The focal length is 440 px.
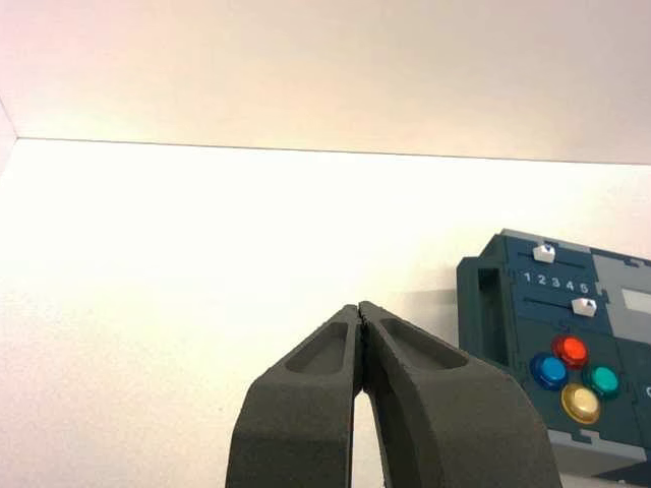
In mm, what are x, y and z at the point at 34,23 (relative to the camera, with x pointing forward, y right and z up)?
(446, -295, 224)

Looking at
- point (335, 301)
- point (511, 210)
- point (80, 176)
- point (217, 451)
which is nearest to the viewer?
point (217, 451)

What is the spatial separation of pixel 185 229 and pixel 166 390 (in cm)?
18.4

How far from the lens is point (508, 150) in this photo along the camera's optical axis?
24.98 inches

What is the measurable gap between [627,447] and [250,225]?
1.370ft

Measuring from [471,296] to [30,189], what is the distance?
49.9 cm

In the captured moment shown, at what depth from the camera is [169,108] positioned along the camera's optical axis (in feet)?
1.754

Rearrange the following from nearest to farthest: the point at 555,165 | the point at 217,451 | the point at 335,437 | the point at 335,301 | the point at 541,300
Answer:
the point at 335,437, the point at 217,451, the point at 541,300, the point at 335,301, the point at 555,165

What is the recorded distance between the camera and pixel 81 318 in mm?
428

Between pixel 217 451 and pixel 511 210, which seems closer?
pixel 217 451

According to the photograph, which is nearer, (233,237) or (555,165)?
(233,237)

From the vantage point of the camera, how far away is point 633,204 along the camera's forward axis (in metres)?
0.642

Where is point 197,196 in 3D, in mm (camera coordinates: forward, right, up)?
(535, -154, 57)

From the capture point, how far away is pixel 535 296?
423 millimetres

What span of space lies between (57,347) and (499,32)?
56.6cm

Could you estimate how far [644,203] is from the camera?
64.7cm

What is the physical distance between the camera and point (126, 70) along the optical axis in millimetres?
492

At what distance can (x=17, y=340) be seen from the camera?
0.408 metres

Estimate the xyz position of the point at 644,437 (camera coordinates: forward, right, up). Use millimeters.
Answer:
(355, 262, -160)

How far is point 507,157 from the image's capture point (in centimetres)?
64.4

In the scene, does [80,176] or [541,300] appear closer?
[541,300]

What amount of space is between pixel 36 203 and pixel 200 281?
0.214 meters

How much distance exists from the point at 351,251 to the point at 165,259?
0.208 m
